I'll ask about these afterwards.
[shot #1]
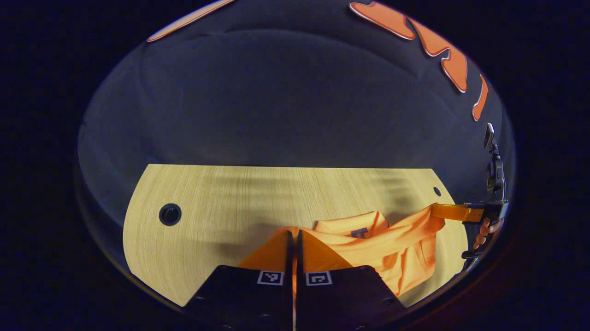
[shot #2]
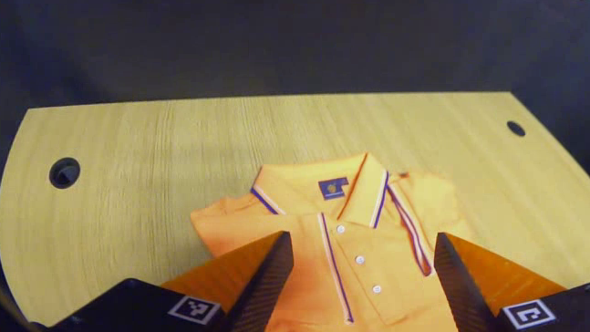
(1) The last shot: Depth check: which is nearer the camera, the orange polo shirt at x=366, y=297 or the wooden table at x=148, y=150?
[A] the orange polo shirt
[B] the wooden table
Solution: [A]
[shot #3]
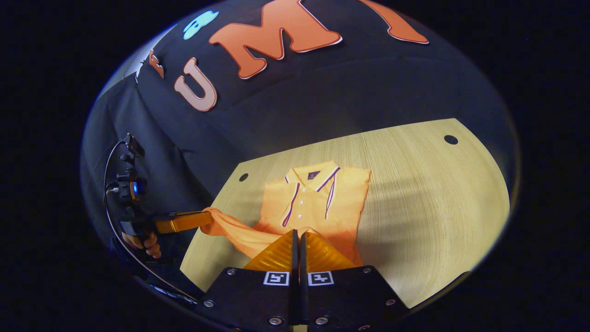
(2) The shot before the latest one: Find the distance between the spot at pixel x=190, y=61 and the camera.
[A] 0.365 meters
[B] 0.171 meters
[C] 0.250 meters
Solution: [A]
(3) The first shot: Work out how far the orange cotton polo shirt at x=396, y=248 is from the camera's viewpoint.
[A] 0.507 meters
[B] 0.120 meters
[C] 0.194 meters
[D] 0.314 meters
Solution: [C]
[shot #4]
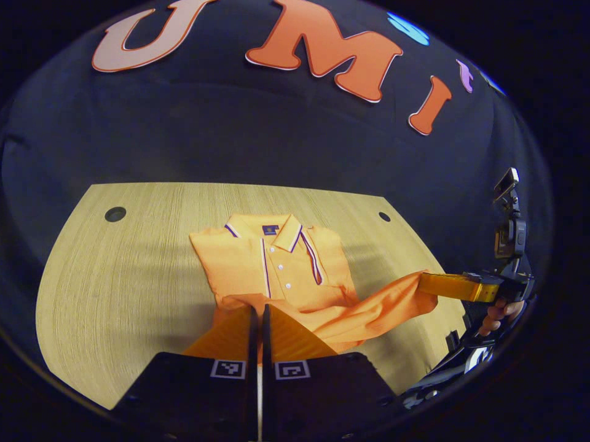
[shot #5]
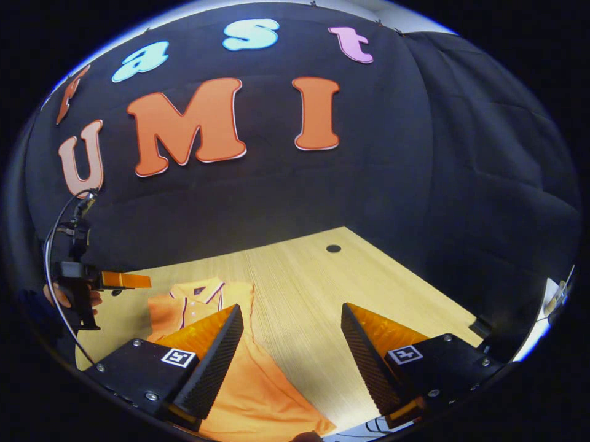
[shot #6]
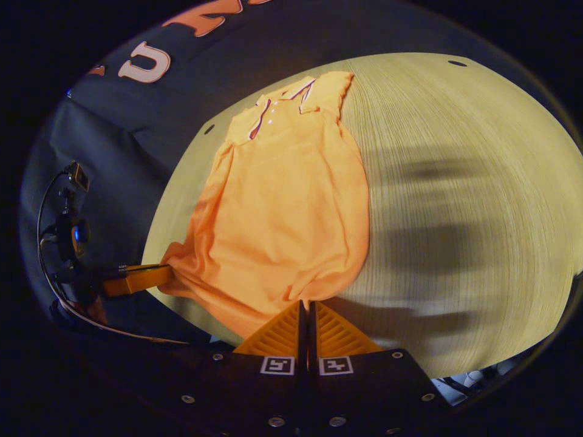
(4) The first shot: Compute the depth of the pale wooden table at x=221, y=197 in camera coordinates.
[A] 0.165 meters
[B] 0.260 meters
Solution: [B]
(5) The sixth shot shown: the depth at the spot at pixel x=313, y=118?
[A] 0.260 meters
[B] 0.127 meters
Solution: [A]
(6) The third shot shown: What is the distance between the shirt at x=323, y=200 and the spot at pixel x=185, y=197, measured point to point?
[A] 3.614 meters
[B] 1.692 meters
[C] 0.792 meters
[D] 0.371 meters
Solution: [C]
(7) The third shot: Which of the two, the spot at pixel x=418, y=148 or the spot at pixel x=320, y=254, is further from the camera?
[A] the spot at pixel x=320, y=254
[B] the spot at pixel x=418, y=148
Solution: [B]
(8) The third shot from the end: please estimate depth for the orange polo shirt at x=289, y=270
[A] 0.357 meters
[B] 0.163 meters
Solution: [A]
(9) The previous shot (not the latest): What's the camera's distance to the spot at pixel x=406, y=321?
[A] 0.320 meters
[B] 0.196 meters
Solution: [A]
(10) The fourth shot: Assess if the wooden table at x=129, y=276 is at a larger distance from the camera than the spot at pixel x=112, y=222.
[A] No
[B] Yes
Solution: [A]
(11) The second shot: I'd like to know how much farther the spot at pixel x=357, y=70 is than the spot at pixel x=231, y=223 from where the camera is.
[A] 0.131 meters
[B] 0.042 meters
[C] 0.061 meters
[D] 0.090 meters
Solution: [A]
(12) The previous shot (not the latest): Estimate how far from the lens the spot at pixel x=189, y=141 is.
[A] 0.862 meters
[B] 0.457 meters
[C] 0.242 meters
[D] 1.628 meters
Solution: [B]
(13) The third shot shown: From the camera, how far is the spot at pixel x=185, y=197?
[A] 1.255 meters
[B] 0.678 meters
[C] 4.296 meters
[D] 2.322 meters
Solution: [B]
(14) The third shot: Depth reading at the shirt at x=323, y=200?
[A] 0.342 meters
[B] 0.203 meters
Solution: [A]
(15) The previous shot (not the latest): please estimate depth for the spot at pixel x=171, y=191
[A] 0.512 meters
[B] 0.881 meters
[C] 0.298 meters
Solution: [A]
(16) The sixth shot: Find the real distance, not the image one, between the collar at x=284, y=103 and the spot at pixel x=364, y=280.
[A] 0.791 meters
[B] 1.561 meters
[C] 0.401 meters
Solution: [C]
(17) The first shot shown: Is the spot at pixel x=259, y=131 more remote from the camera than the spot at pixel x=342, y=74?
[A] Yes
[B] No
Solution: [A]
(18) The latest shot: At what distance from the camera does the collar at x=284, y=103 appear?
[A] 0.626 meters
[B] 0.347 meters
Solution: [B]
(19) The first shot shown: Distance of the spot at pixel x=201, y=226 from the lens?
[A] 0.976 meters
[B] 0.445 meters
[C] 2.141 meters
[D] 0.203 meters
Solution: [D]
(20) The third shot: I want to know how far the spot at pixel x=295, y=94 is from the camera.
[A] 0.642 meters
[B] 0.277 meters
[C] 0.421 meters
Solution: [C]
